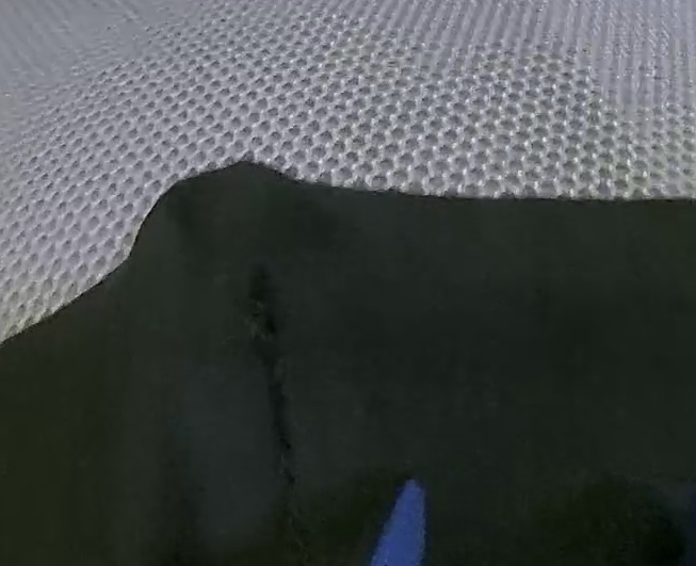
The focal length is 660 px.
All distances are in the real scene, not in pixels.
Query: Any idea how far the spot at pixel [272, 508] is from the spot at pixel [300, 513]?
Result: Roughly 0.6cm.
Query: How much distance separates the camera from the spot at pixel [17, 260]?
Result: 18.2cm, roughly.
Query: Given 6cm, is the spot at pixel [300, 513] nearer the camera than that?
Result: no
